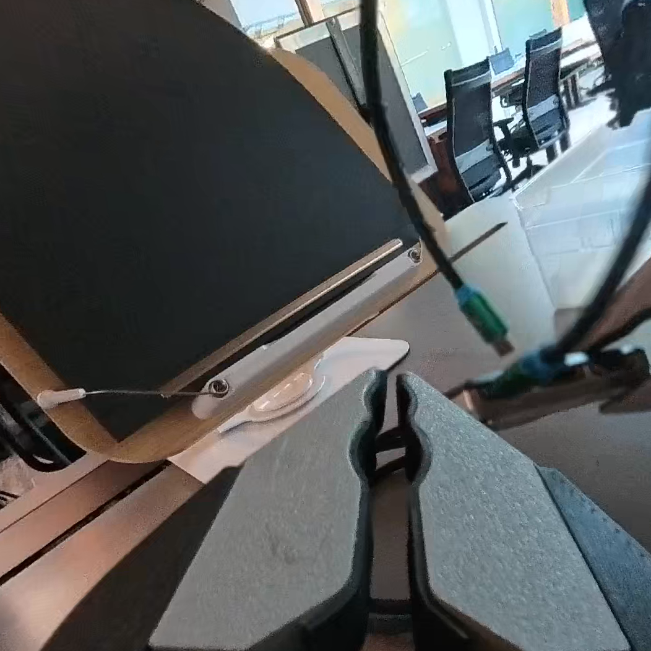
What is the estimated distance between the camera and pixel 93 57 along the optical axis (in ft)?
1.461

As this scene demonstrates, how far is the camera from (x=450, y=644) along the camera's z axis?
61 mm

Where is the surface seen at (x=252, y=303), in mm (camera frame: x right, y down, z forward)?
(-44, -9, 353)

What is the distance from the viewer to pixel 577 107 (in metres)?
4.641

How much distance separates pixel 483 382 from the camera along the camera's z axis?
0.211 metres

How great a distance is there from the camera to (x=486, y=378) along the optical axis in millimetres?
211

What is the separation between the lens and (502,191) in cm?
317.6

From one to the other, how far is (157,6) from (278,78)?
0.410 feet

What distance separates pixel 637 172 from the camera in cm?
32.8

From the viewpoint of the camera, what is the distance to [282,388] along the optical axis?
1.628 feet

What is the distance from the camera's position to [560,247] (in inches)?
15.19

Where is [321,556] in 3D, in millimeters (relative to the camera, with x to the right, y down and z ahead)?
(0, 36, 72)

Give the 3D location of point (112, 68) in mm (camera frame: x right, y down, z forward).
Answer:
(-149, -180, 441)
